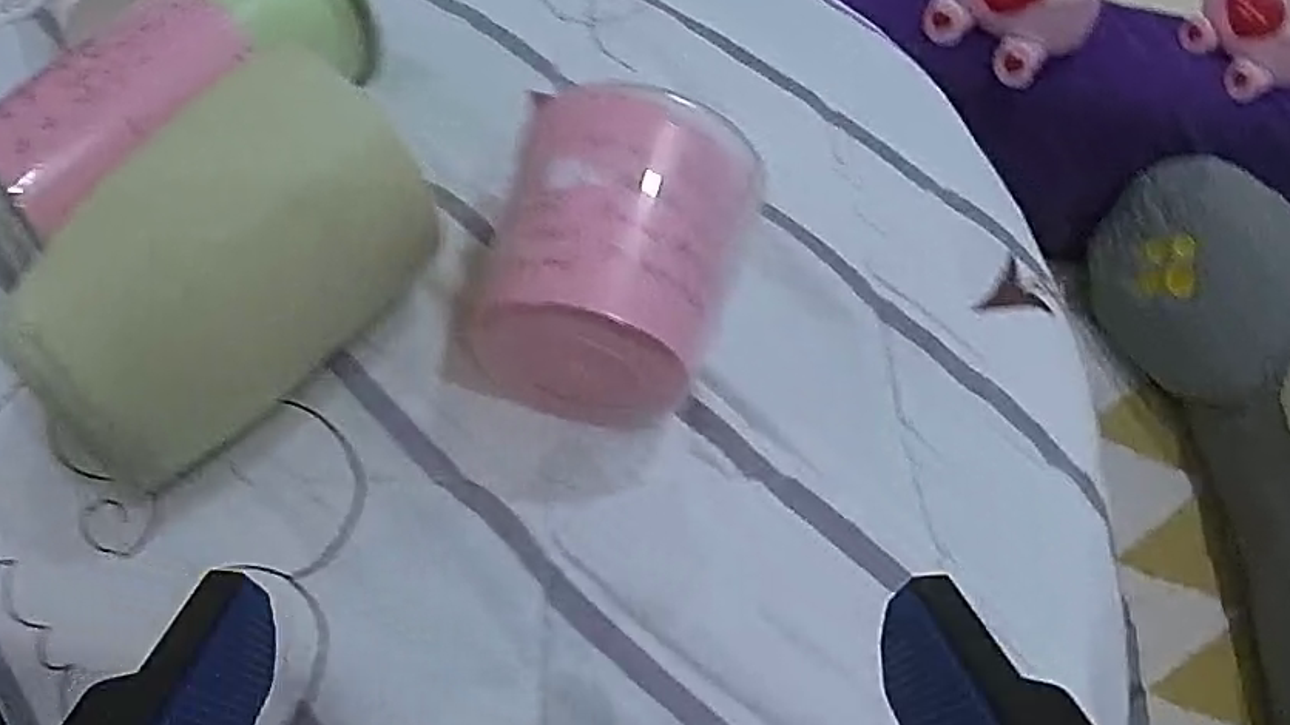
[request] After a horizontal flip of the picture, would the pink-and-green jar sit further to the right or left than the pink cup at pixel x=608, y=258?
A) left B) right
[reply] B
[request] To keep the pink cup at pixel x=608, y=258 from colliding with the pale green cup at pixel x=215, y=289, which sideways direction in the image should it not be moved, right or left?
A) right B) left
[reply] B
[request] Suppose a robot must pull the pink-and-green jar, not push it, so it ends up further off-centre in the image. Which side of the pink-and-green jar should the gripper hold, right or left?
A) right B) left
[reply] B
